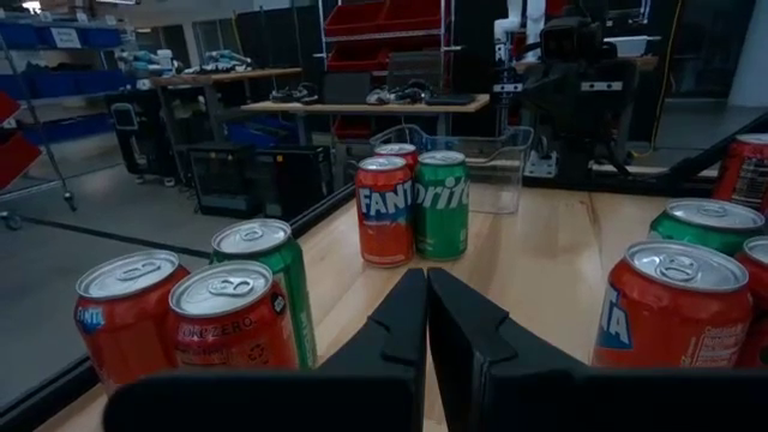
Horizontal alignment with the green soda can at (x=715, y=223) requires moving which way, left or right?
Right!
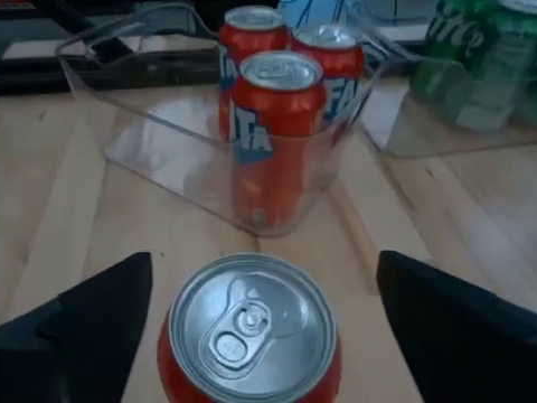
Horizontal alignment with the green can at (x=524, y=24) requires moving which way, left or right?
Right!
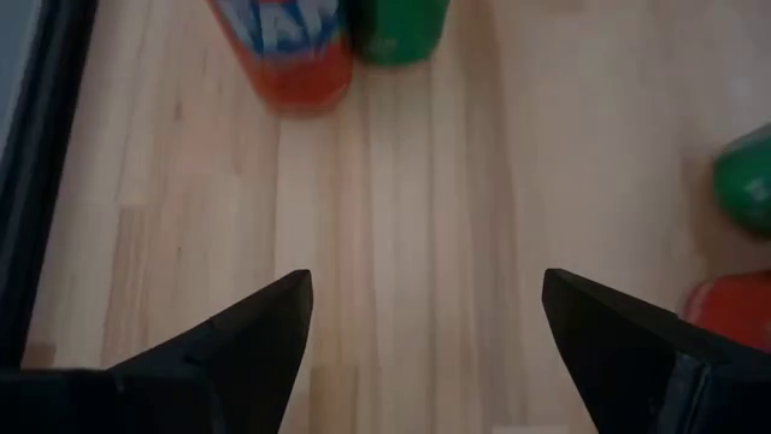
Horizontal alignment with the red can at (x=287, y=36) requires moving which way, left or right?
Left!
